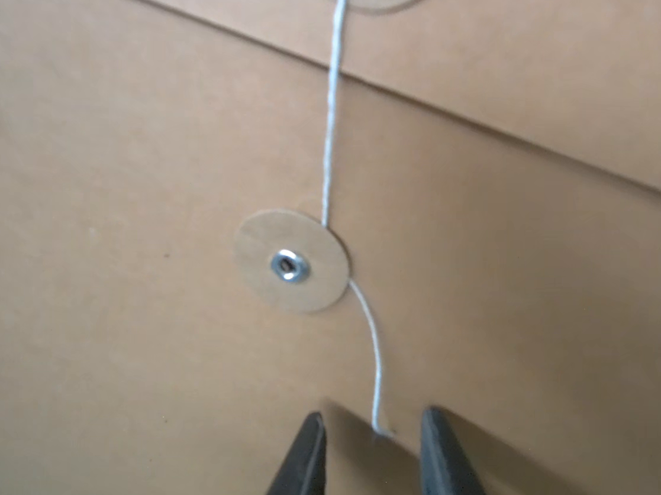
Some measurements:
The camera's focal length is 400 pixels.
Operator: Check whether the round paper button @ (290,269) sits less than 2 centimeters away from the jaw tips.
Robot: No
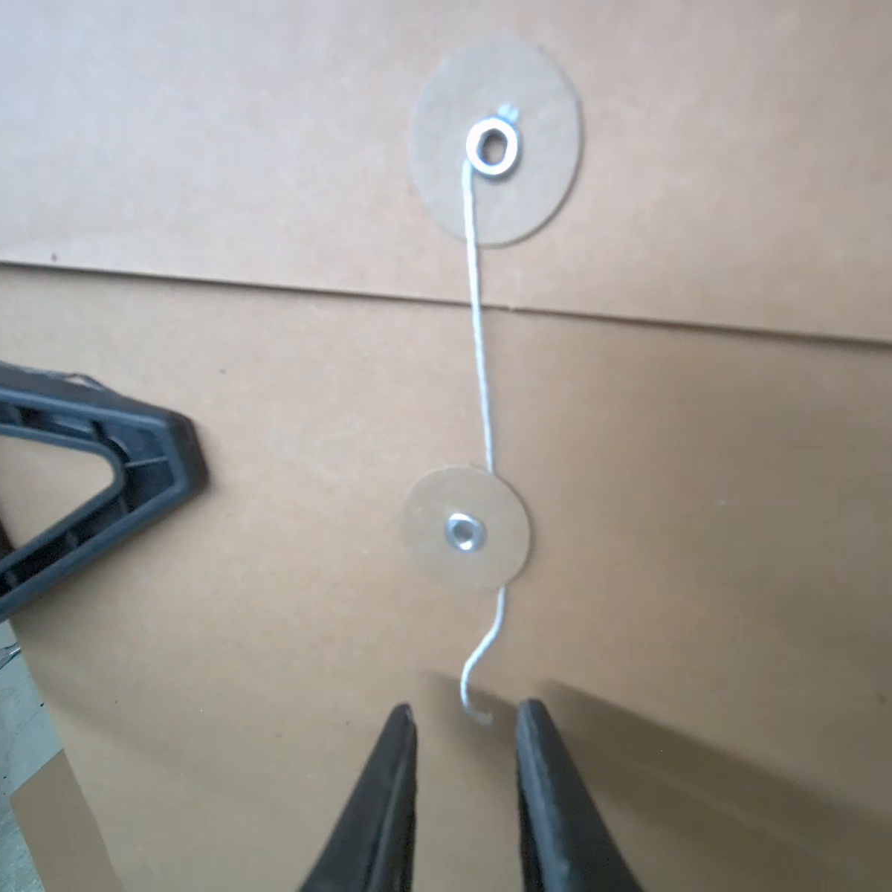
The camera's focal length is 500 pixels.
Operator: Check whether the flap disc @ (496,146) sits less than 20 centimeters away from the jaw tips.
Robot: Yes
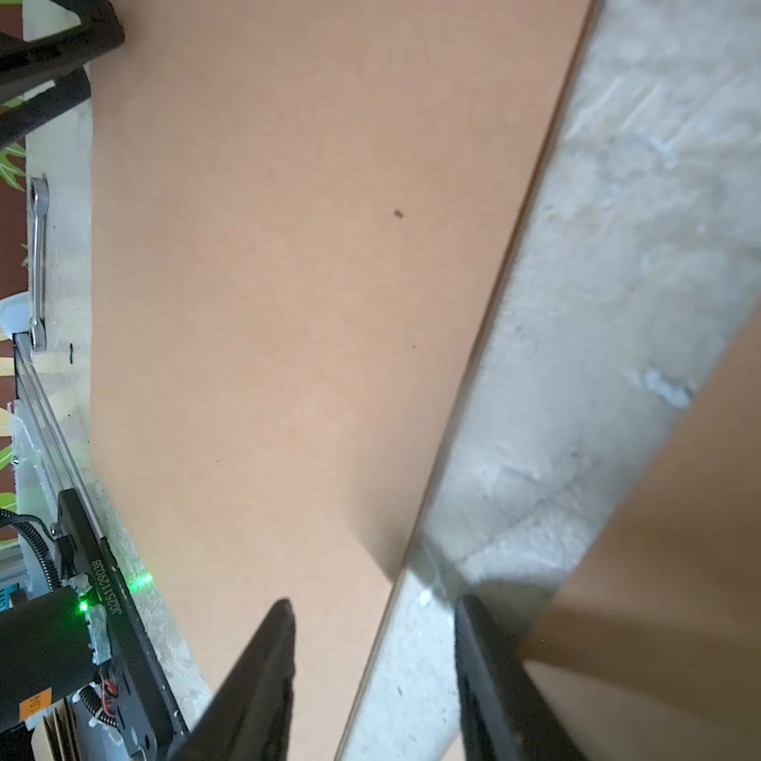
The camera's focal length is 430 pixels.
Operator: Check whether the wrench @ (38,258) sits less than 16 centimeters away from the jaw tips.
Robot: No
